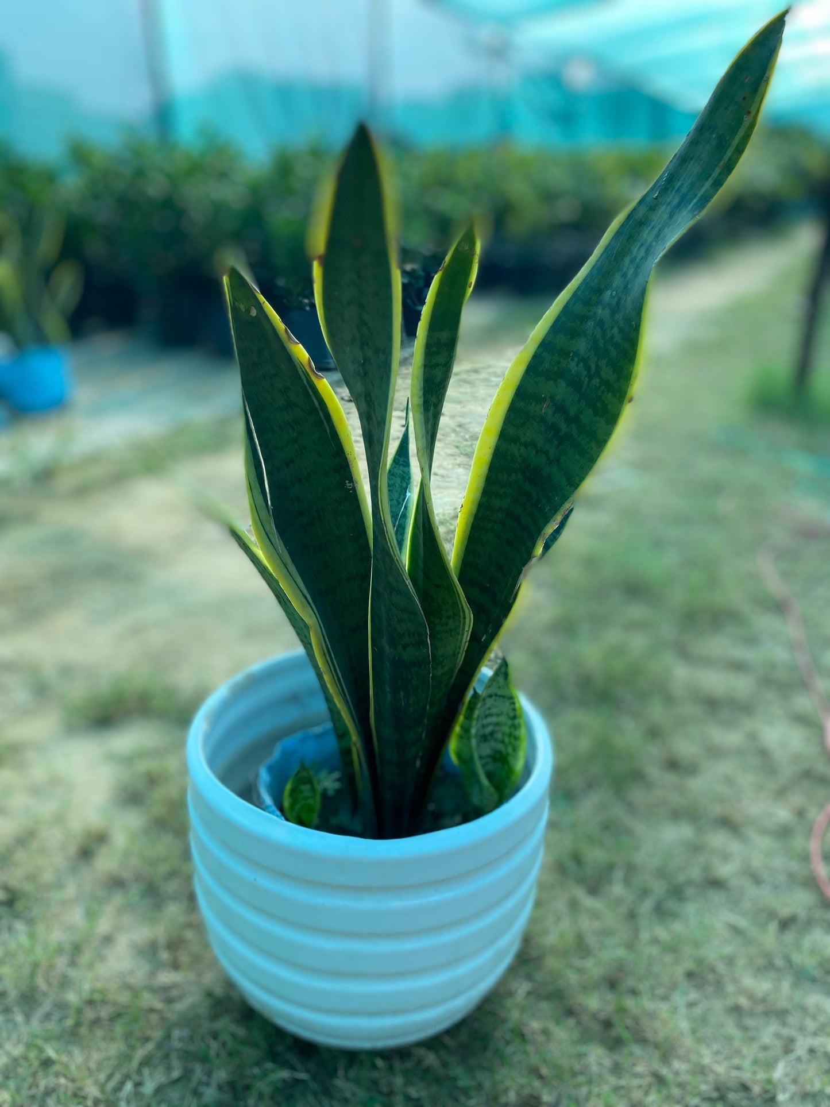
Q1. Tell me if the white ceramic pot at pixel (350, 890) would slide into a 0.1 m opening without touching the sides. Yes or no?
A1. No

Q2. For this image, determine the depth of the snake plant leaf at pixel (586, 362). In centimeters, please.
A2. 65.6 cm

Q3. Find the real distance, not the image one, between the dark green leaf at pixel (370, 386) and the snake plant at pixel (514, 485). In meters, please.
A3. 0.129 m

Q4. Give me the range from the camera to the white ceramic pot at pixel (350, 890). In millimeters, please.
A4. 673 mm

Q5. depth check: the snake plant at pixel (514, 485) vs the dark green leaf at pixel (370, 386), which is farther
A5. The snake plant

